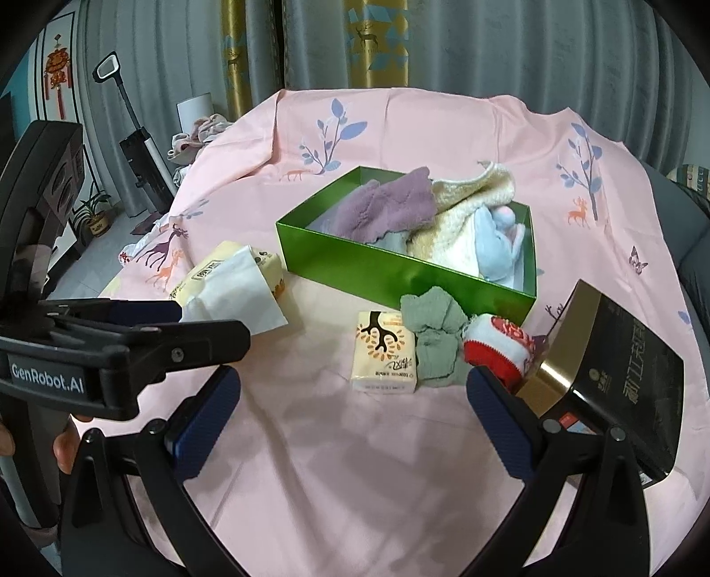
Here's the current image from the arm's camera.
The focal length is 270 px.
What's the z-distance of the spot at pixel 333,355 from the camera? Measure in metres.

Depth: 0.245 metres.

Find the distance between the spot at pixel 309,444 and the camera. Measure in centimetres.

Depth: 18.2 centimetres.

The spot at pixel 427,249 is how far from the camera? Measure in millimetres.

Close to 275 millimetres.

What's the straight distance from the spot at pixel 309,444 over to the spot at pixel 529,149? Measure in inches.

roughly 24.7 inches

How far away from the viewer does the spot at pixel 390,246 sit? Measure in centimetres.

I'd say 26.7 centimetres.

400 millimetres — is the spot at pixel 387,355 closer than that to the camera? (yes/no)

yes

